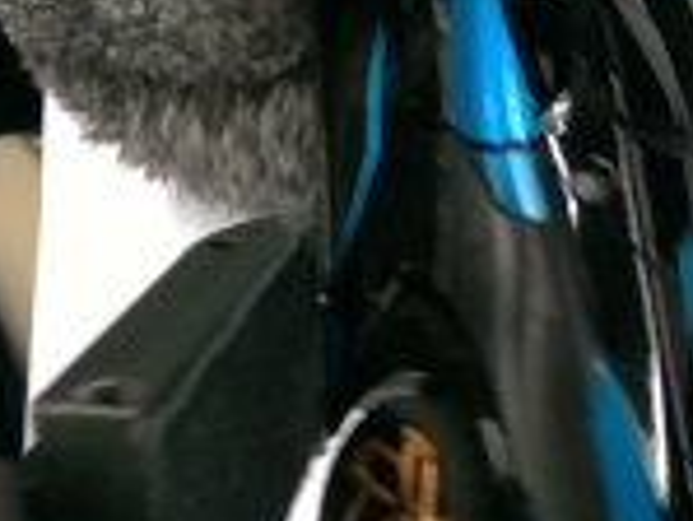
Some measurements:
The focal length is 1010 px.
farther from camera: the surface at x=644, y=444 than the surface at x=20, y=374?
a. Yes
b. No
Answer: b
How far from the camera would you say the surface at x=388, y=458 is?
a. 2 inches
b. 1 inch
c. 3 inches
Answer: c
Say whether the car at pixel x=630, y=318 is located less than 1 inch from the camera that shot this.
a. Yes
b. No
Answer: b
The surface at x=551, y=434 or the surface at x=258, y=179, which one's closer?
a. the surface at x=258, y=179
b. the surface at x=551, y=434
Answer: b
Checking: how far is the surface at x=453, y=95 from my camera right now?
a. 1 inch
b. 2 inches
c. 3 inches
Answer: c
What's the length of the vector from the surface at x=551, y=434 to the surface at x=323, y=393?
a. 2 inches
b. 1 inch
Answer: b
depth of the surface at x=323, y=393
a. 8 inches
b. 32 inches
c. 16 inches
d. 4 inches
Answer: d
